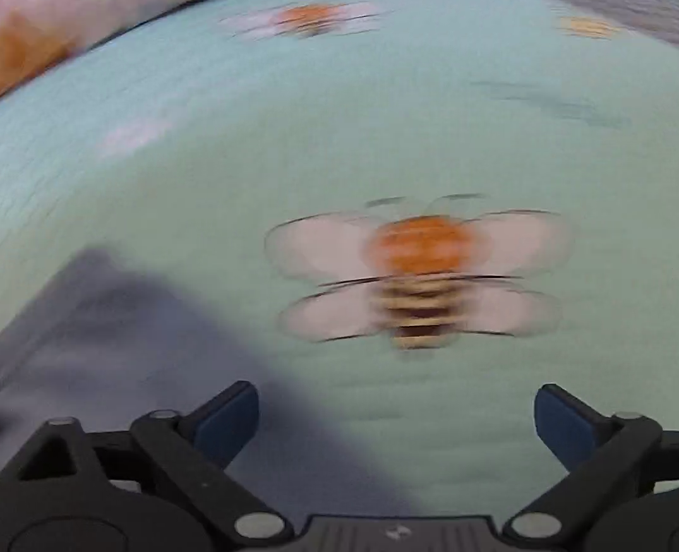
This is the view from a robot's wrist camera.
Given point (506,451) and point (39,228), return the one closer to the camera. I'd say point (506,451).
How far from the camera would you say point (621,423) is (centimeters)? Looks like 8 cm.
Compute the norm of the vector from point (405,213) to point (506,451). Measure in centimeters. Somewhere around 13 cm.
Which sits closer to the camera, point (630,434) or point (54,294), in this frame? Should be point (630,434).
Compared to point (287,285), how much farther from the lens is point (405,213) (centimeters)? 3 cm more distance.
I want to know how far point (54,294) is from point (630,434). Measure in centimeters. They're about 25 cm apart.
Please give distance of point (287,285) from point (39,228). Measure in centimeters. It comes to 17 cm.
